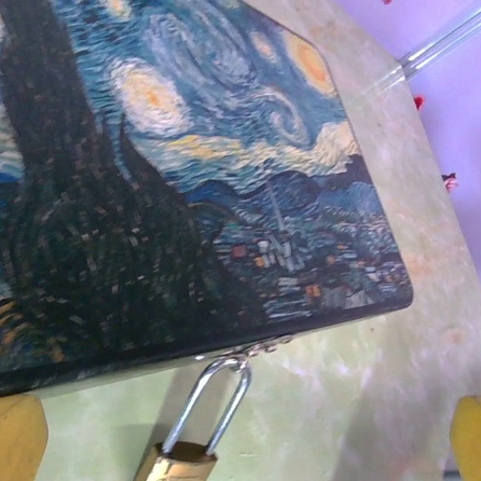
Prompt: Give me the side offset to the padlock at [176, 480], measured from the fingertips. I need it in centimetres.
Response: Close to 2.9 centimeters left.

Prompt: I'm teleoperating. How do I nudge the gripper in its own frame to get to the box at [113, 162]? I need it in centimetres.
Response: The gripper should go 4.1 centimeters left, 3.6 centimeters up and 5.5 centimeters forward.

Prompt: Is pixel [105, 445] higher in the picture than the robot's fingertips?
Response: No.

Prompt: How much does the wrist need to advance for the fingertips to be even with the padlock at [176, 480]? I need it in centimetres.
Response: Approx. 3.7 centimeters.

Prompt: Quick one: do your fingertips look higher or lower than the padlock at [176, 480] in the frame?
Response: The fingertips are higher in the frame.

